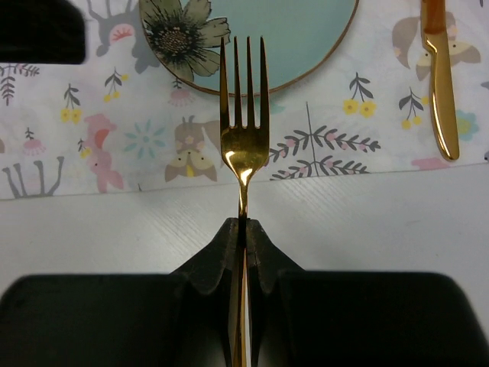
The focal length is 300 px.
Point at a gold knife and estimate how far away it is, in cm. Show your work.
Pixel: (433, 22)
Edges: (430, 81), (450, 79)
Size in pixels = √((450 - 430)² + (81 - 79)²) = 20 px
Actual size ≈ 1.6 cm
Distance = focal length · actual size / size in pixels = 300 · 1.6 / 20 = 24.0 cm
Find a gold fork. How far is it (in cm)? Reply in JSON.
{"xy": [245, 144], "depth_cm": 14.2}
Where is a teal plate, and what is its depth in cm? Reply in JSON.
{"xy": [302, 30], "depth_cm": 26.7}
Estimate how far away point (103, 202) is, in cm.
29.2
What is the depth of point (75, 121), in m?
0.300
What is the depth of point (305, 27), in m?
0.267
